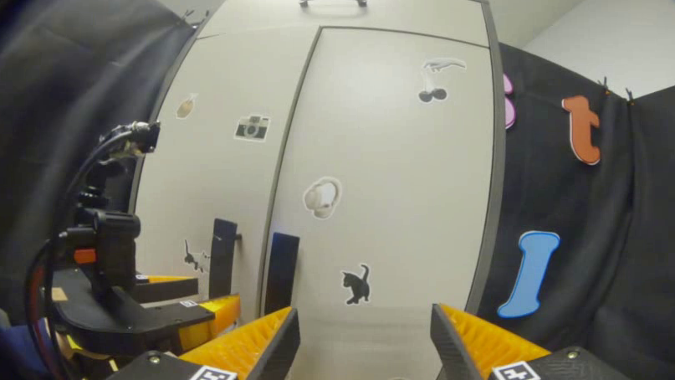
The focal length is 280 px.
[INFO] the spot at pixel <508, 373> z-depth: 5.7 centimeters
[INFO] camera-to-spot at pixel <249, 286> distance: 30.9 centimeters
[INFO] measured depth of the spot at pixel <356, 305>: 29.4 centimeters
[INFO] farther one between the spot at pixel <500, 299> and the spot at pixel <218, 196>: the spot at pixel <500, 299>
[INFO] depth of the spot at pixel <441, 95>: 30.4 centimeters
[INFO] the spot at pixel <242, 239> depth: 32.0 centimeters
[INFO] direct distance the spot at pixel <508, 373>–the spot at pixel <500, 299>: 72.1 centimeters
